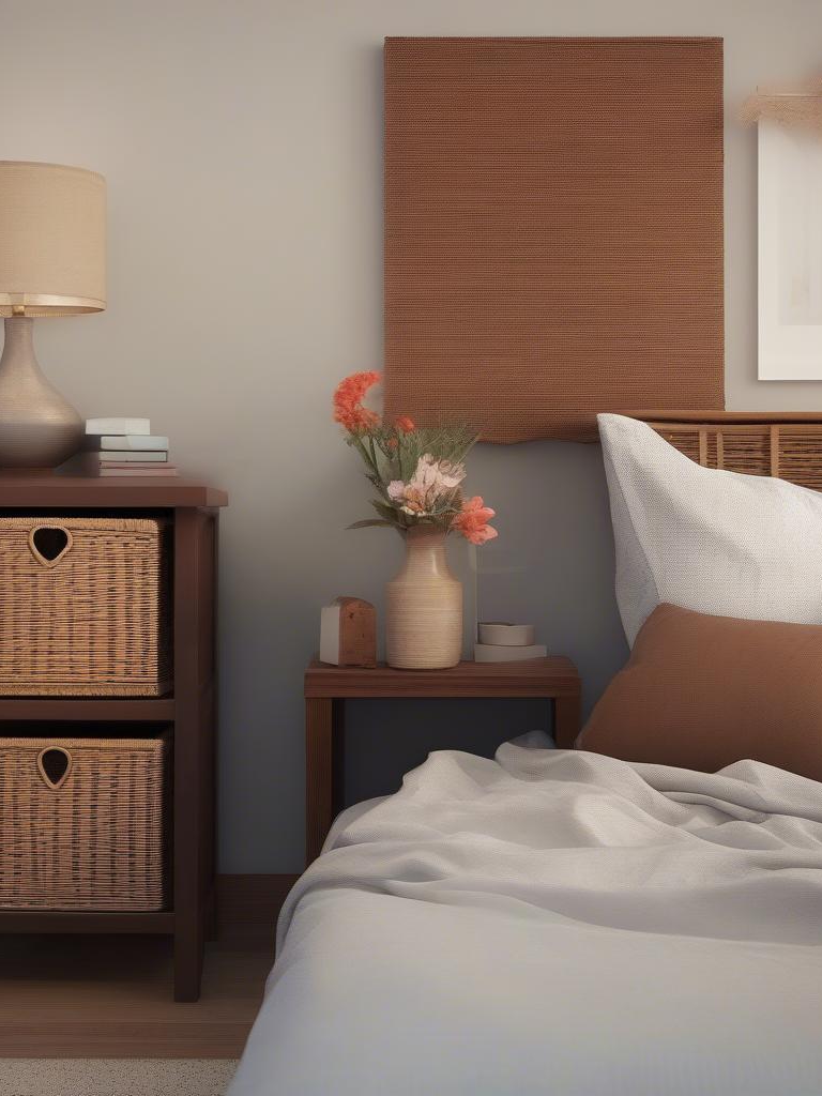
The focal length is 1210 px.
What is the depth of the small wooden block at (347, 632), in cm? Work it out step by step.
Edges: (347, 597), (347, 666)
Actual span ≈ 14.6 cm
Span in the image = 666 − 597 = 69 px
Distance = focal length × actual span ÷ span in the image = 1210 × 14.6 ÷ 69 = 256.0 cm
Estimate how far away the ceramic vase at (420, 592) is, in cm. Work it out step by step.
Edges: (423, 530), (423, 670)
Actual span ≈ 29.5 cm
Span in the image = 670 − 530 = 140 px
Distance = focal length × actual span ÷ span in the image = 1210 × 29.5 ÷ 140 = 255.0 cm
